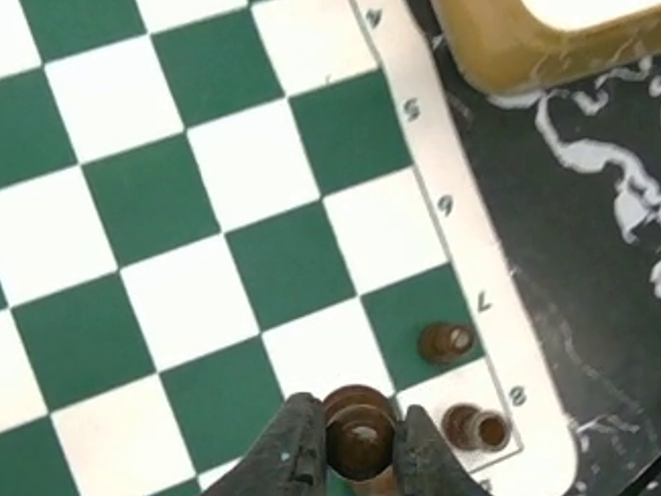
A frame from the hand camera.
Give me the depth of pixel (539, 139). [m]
0.333 m.
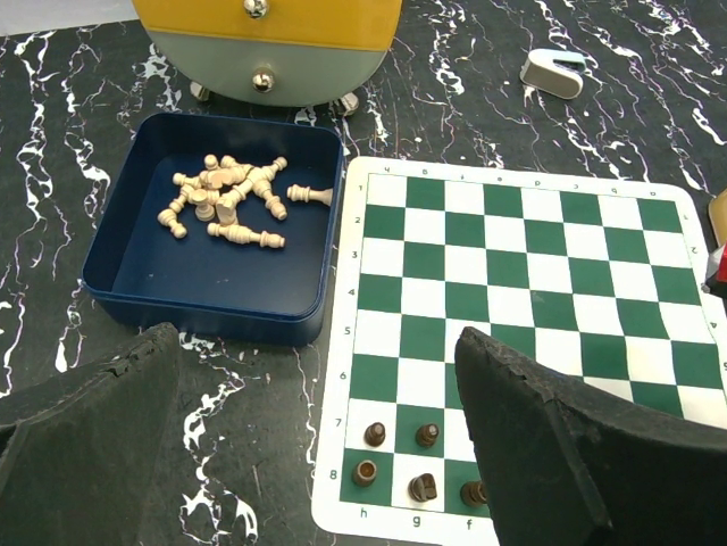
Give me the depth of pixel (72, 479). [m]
0.081 m.
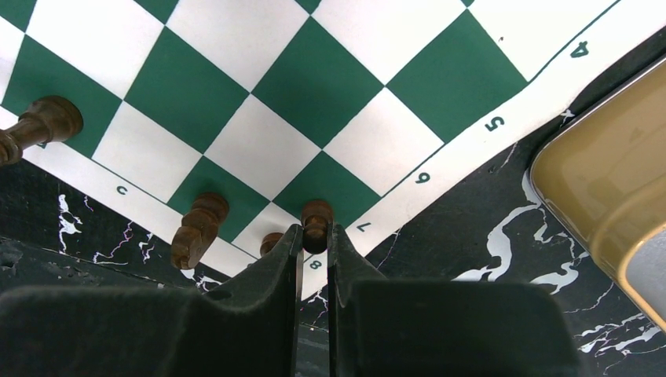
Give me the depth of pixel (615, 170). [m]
0.112 m.
